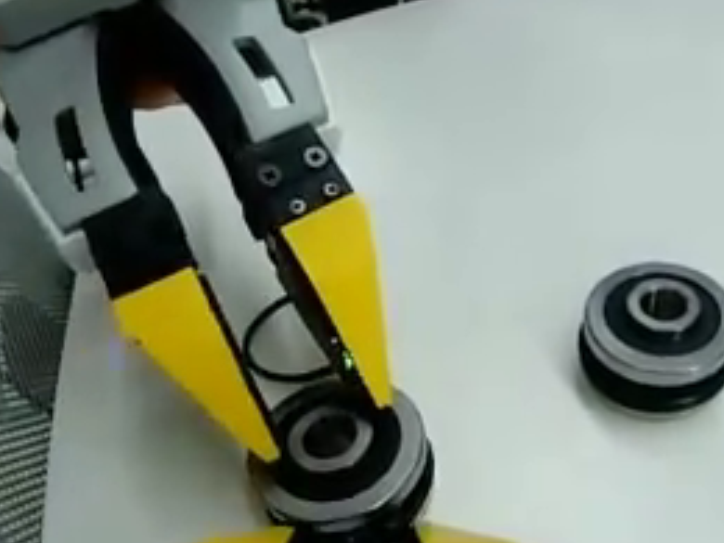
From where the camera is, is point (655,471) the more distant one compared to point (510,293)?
nope
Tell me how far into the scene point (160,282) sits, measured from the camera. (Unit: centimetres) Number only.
12.4
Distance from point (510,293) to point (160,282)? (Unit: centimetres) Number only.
10.9
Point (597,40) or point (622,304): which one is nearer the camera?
point (622,304)
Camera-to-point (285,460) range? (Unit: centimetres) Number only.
12.7
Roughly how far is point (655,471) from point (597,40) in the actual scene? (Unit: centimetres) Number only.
33.5
